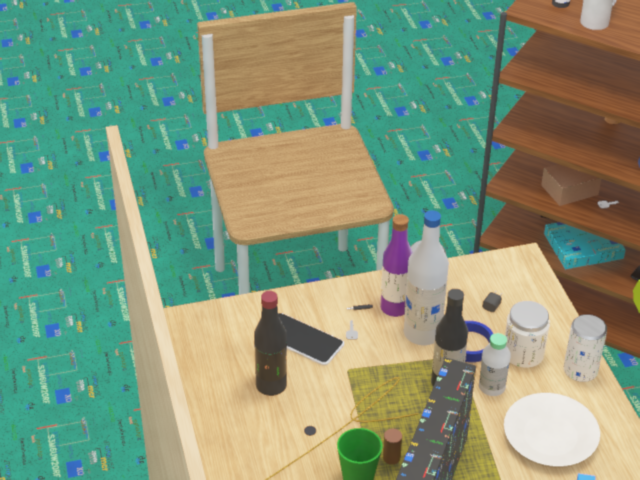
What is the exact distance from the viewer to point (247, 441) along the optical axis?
2390mm

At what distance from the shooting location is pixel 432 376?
8.144 feet

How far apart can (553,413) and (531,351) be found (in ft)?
0.42

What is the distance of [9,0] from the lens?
5069 mm

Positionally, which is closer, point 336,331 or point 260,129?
point 336,331

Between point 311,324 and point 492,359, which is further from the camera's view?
point 311,324

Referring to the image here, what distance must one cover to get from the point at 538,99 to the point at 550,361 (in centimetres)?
123.8

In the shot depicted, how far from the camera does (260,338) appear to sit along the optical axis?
93.85 inches

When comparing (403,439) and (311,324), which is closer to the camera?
(403,439)

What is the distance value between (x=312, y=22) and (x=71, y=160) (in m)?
1.22

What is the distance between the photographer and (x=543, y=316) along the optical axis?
2.48m

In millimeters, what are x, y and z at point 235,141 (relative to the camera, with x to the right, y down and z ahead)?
(-234, -273, 3644)

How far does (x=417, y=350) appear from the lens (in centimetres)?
256.6

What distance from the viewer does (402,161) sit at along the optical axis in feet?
14.21

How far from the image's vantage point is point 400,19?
4989 mm

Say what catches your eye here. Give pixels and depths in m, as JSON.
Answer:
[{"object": "cylinder", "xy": [392, 446], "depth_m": 2.318}, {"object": "cup", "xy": [359, 453], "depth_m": 2.330}]

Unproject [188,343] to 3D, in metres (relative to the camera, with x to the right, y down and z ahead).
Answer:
(-0.258, 0.203, 2.575)

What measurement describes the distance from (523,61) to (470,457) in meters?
1.38
